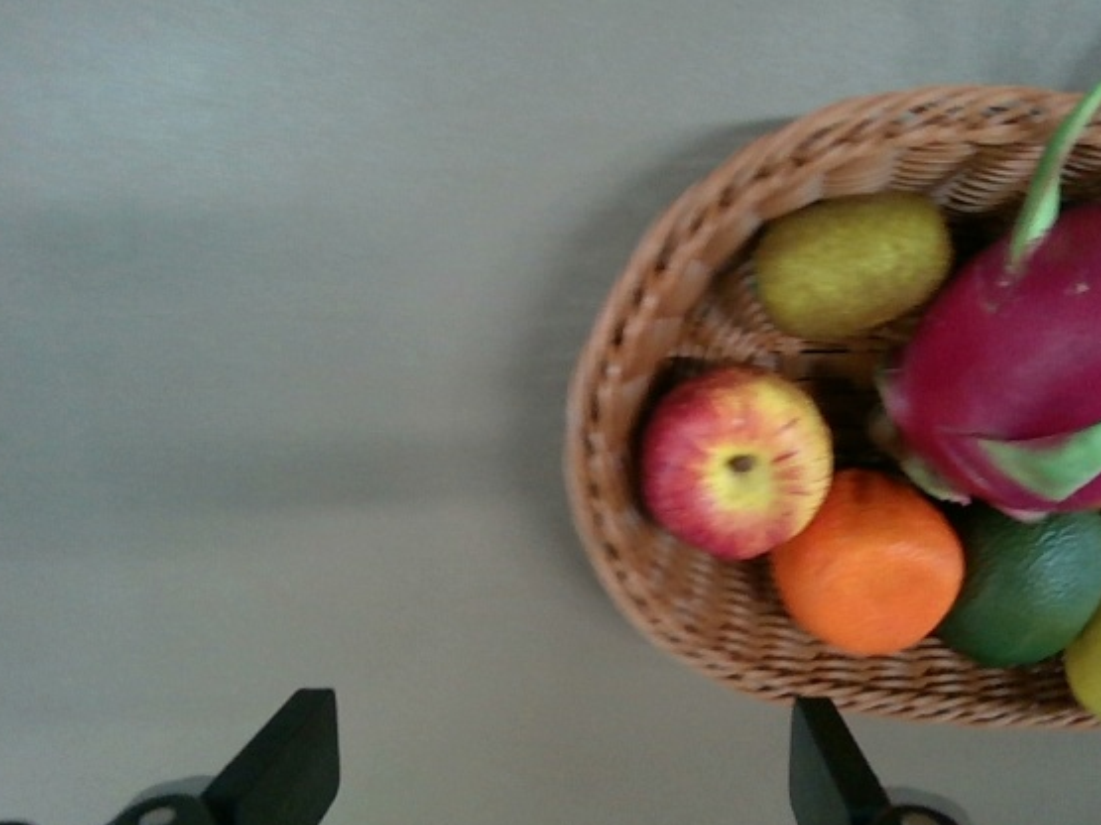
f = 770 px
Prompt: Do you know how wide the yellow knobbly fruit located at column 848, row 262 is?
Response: 4.5 cm

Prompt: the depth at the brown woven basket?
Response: 24.6 cm

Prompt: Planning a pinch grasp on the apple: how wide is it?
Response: 6.7 cm

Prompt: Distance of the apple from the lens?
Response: 26.9 cm

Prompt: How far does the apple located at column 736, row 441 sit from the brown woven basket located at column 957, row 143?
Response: 12.0 cm

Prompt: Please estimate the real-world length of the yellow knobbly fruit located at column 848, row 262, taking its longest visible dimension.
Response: 6.4 cm

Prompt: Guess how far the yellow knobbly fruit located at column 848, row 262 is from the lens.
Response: 25.0 cm

